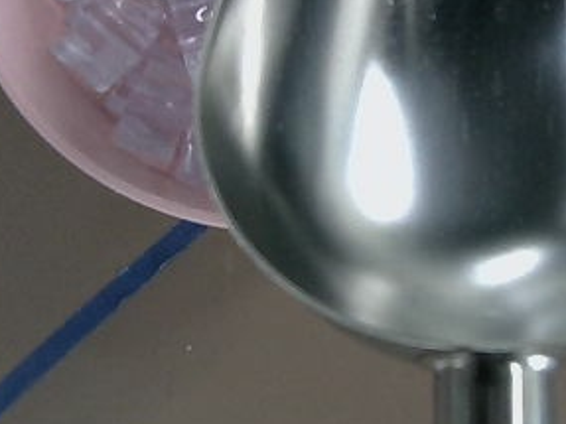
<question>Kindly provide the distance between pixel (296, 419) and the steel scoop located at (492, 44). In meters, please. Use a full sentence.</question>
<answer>The actual distance between pixel (296, 419) and the steel scoop located at (492, 44) is close to 0.248 meters.</answer>
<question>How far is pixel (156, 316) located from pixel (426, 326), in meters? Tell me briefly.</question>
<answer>Pixel (156, 316) and pixel (426, 326) are 0.253 meters apart.</answer>
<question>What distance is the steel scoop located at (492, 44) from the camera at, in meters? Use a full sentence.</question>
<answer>The picture puts the steel scoop located at (492, 44) at a depth of 0.127 meters.</answer>
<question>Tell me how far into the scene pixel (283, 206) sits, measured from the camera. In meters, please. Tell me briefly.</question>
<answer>Along the camera's viewing axis, pixel (283, 206) is 0.127 meters out.</answer>
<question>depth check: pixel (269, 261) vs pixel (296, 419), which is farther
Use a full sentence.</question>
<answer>Depth comparison of pixel (269, 261) and pixel (296, 419): the farther is pixel (296, 419).</answer>
